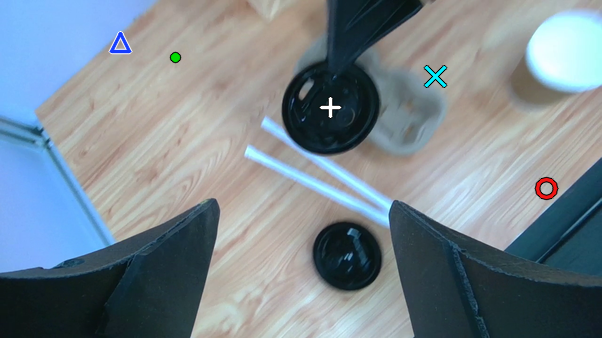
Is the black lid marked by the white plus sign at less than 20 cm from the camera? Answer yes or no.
no
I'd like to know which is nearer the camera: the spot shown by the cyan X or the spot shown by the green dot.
spot shown by the cyan X
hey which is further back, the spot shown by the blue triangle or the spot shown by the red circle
spot shown by the blue triangle
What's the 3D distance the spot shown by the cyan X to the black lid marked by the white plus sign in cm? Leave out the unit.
26.0
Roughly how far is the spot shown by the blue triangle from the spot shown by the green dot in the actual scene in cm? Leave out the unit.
13.0
